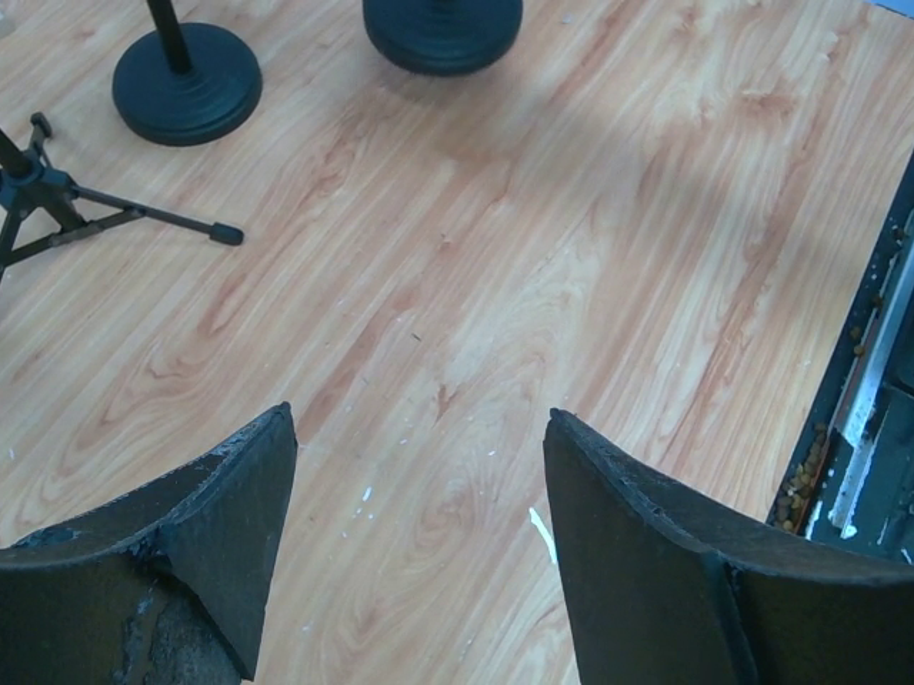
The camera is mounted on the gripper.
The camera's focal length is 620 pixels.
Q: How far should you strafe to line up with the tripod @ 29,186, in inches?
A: 9.1 in to the left to line up with the tripod @ 29,186.
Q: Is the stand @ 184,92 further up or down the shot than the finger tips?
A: In the shot, the stand @ 184,92 appears further up.
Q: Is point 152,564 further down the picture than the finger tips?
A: Yes.
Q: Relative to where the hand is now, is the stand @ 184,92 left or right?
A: For the stand @ 184,92, it's left.
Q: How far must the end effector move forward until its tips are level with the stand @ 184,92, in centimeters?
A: Around 35.3 cm forward.
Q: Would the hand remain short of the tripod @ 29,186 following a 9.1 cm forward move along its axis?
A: yes
